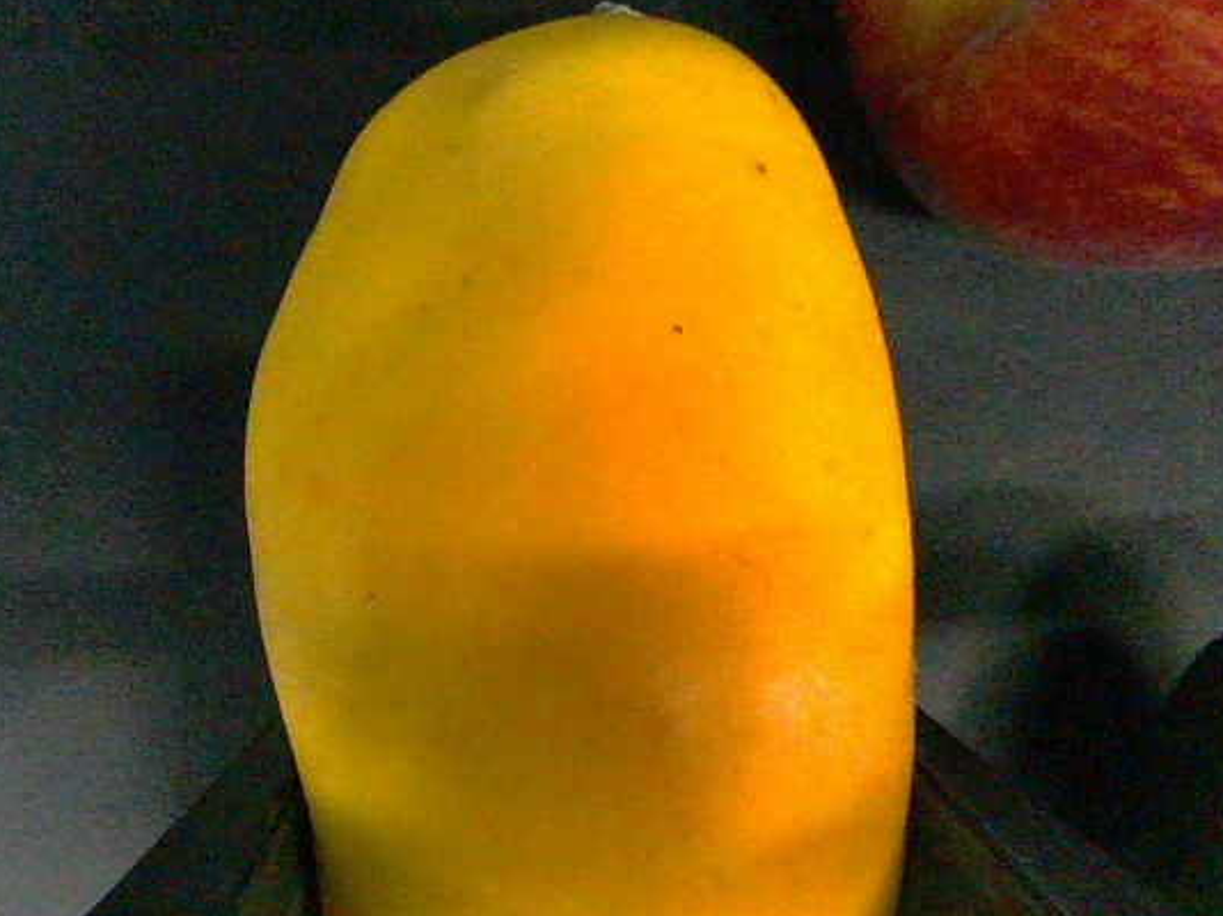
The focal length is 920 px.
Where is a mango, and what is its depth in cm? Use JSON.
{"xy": [592, 527], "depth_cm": 6.7}
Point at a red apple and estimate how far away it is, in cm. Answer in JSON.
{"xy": [1038, 81], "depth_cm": 8.3}
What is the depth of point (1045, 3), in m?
0.080
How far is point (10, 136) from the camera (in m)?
0.131
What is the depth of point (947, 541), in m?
0.141
